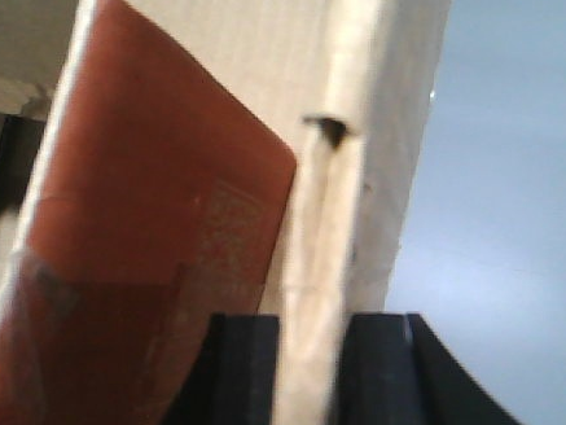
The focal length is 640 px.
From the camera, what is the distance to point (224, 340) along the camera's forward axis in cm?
10.1

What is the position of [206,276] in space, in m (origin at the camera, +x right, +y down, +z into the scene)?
(-0.024, 0.020, 0.204)

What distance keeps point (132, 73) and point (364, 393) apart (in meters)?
0.085

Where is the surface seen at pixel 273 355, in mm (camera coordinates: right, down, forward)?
(-1, 22, 99)

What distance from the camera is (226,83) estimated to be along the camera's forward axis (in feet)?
0.901

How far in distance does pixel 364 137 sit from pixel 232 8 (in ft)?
0.623

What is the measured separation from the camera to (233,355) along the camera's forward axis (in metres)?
0.098

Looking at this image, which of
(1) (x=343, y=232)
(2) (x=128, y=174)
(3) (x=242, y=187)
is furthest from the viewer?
(3) (x=242, y=187)

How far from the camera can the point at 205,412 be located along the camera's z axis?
91mm

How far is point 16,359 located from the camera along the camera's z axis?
12.9 centimetres

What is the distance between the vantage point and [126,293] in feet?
0.517

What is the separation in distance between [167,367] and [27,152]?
0.142 metres

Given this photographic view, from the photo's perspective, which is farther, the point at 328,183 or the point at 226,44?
the point at 226,44

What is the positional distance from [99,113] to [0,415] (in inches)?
2.44

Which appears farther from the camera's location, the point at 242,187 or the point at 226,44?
the point at 226,44

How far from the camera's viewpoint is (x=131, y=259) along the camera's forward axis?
155 mm

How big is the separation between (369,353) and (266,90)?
0.628 feet

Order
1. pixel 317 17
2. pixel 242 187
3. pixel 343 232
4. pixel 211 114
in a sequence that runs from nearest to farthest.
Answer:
1. pixel 343 232
2. pixel 211 114
3. pixel 242 187
4. pixel 317 17

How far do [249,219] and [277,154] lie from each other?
31 millimetres

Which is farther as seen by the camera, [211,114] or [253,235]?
[253,235]

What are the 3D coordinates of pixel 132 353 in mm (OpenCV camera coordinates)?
(-39, 37, 172)

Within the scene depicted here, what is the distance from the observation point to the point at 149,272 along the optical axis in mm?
165

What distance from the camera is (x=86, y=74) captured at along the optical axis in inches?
5.05
